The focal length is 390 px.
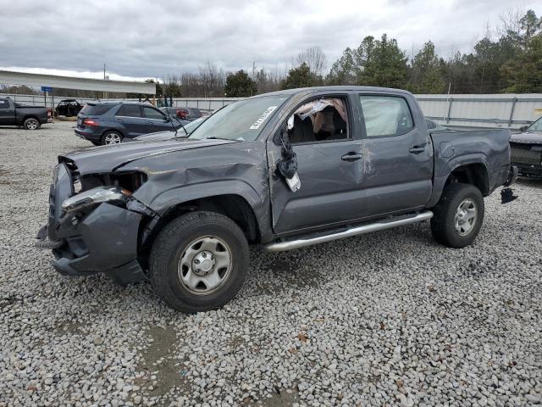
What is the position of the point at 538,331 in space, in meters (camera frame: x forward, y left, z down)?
(3.06, -2.10, 1.01)

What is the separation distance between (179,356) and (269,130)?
1.98 meters

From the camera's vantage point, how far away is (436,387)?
2.46 metres

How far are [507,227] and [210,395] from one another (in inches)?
201

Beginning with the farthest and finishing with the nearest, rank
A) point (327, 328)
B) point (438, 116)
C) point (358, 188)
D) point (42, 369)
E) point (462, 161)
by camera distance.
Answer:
point (438, 116) → point (462, 161) → point (358, 188) → point (327, 328) → point (42, 369)

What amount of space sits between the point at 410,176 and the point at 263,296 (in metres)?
2.05

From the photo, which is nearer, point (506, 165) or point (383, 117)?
point (383, 117)

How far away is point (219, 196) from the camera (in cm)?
327

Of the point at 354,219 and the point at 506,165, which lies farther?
the point at 506,165

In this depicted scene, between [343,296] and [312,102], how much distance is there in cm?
189

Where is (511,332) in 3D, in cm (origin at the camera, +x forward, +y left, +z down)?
(304, -189, 101)

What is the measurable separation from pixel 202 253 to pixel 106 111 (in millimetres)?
11259

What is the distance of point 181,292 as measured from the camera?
304 cm

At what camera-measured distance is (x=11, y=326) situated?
2.99m

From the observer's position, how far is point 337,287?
147 inches

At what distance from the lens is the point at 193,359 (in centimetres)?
268

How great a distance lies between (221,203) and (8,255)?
2.65 meters

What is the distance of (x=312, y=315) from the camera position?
10.7 feet

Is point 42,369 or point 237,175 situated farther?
point 237,175

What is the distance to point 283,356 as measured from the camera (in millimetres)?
2734

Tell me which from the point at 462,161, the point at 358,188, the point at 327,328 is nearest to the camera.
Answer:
the point at 327,328

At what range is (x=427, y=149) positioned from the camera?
14.1 feet

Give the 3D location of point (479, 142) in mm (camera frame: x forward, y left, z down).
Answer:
(4711, -2533, -735)
